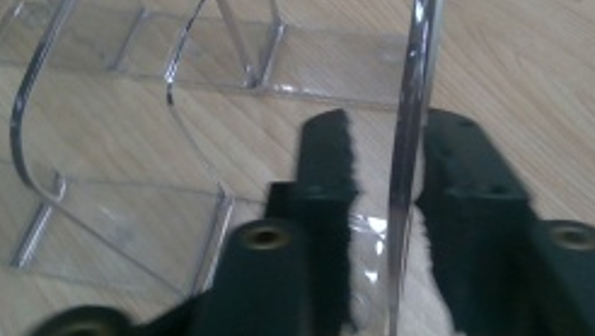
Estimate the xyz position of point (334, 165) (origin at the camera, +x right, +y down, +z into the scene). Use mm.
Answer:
(6, -1, 85)

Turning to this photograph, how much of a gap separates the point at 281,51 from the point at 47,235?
135 millimetres

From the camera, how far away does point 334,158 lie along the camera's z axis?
8.7 cm

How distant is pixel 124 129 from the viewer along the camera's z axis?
0.26 meters

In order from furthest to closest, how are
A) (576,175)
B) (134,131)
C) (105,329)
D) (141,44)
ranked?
(141,44)
(134,131)
(576,175)
(105,329)

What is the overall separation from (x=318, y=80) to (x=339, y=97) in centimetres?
1.5

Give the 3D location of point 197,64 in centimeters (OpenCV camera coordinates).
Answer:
(-5.0, -5.3, 26.9)

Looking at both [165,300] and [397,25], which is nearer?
[165,300]

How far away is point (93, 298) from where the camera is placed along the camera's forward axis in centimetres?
22.3

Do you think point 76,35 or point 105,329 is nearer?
point 105,329

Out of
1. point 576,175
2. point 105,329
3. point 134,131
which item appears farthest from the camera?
point 134,131

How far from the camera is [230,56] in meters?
0.27

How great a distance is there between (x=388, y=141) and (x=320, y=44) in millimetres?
65

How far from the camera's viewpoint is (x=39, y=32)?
29.4 cm

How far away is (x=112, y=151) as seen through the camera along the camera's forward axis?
25.4cm

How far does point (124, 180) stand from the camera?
0.24 metres

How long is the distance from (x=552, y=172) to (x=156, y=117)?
0.18m

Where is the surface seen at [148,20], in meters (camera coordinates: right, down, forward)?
(-0.080, -0.081, 0.288)

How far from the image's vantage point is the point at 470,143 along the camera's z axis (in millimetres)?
89

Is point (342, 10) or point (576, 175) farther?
point (342, 10)

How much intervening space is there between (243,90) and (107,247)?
0.09 m

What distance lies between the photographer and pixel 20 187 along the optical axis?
0.818ft

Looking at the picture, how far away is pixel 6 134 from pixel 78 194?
54 millimetres
